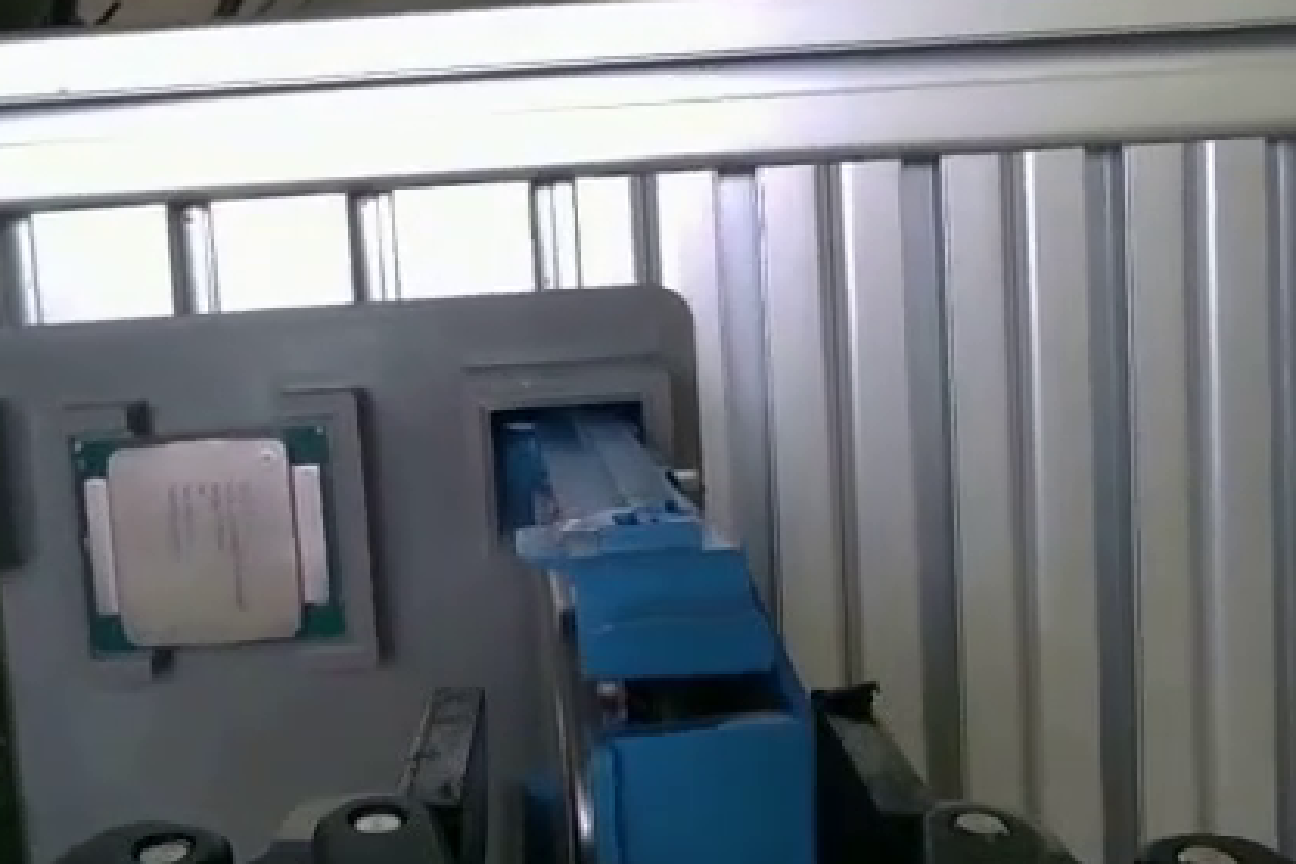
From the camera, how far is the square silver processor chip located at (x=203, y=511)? 0.252 m.
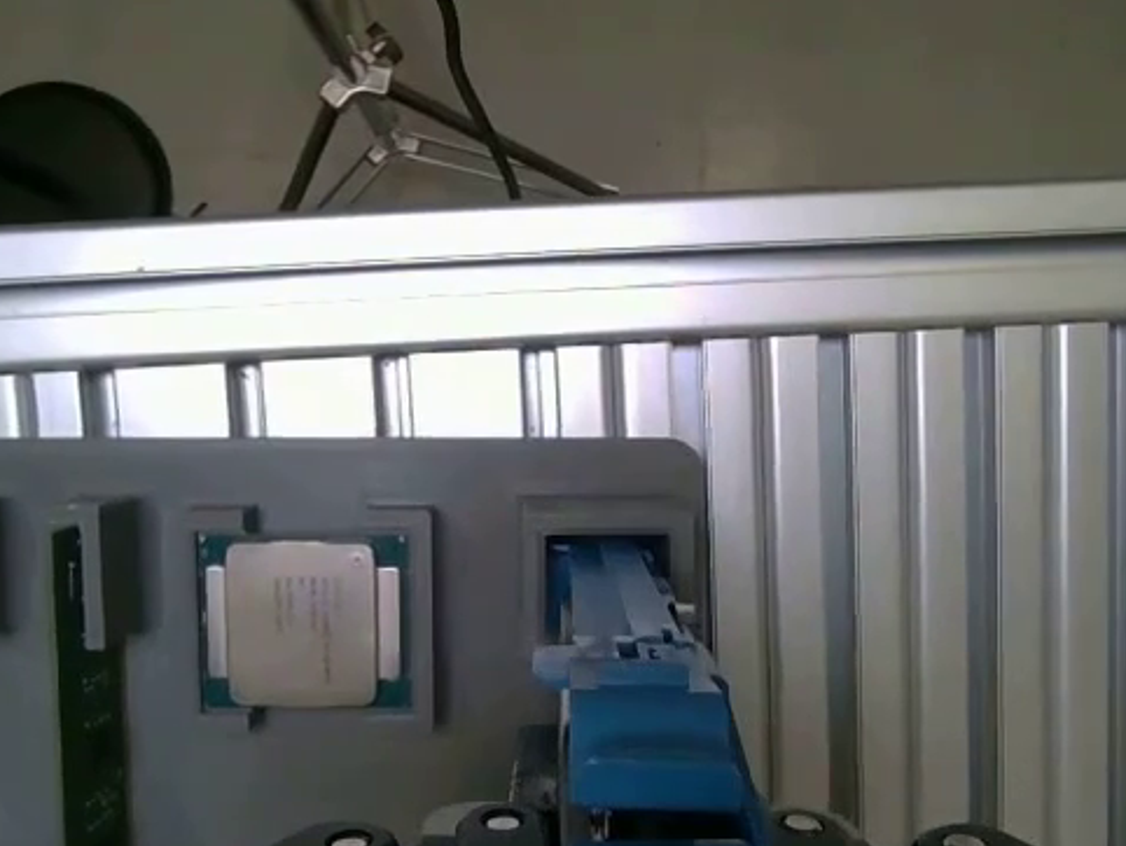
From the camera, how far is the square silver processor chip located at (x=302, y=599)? 0.232 m.
